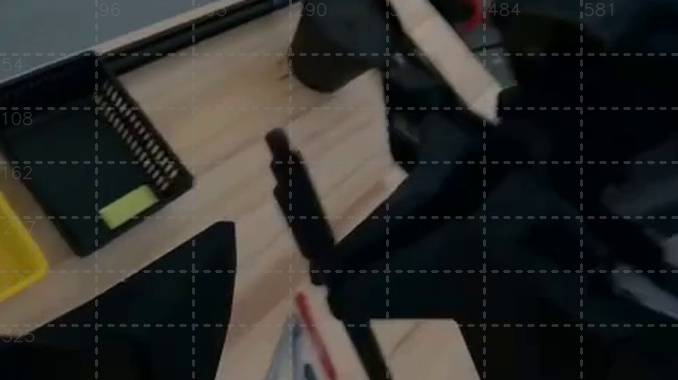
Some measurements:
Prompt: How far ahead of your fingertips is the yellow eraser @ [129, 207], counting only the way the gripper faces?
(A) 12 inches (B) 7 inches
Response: A

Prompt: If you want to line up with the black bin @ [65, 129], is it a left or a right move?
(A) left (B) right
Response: A

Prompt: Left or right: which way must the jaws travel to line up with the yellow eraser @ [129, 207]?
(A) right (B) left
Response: B

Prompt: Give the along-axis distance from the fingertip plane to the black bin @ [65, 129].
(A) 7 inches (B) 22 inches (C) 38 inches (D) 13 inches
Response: D

